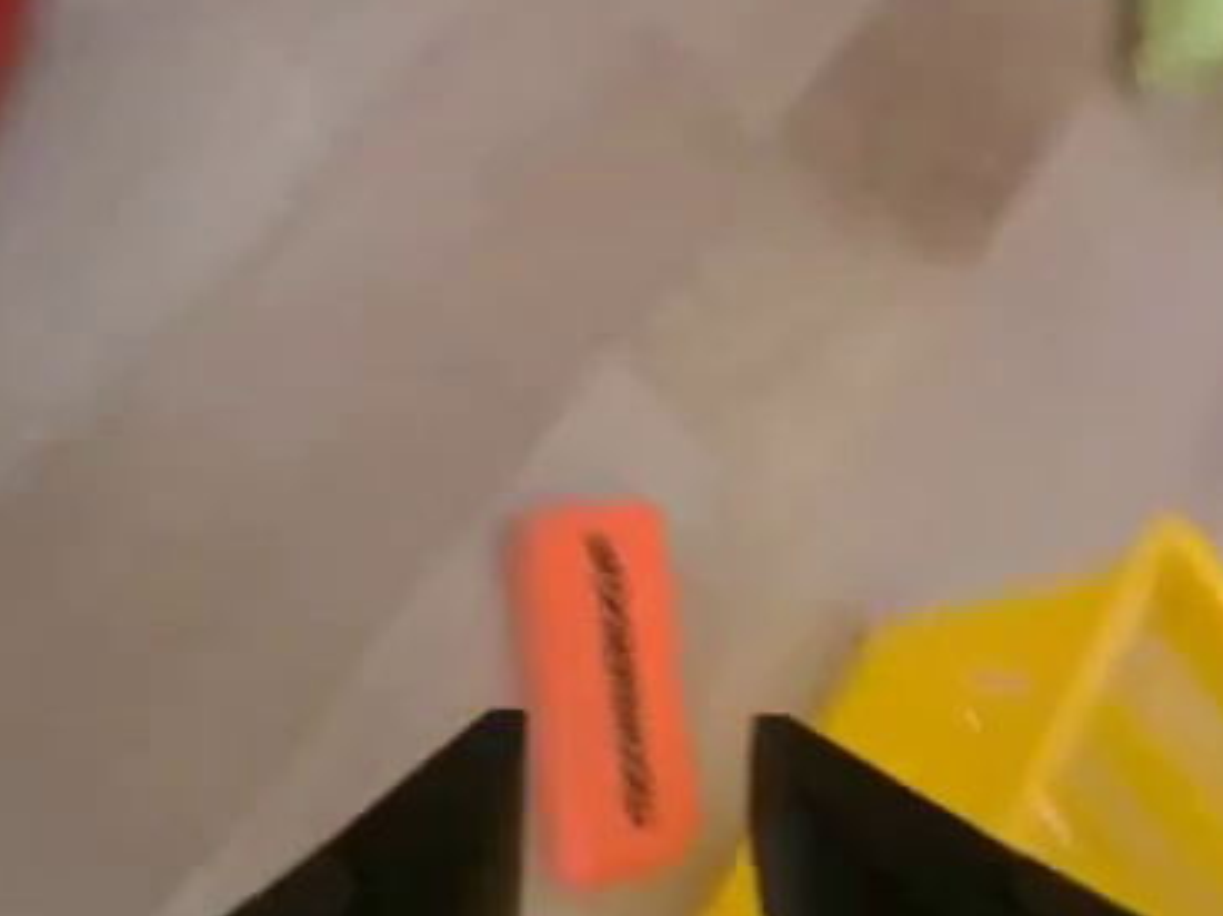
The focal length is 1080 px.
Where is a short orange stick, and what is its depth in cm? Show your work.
Pixel: (601, 694)
Edges: (581, 505), (630, 878)
Size in pixels = √((630 - 581)² + (878 - 505)²) = 376 px
Real size ≈ 5.6 cm
Distance = focal length · real size / size in pixels = 1080 · 5.6 / 376 = 16.1 cm
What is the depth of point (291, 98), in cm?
14.8
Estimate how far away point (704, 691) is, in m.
0.178
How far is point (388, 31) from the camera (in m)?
0.155
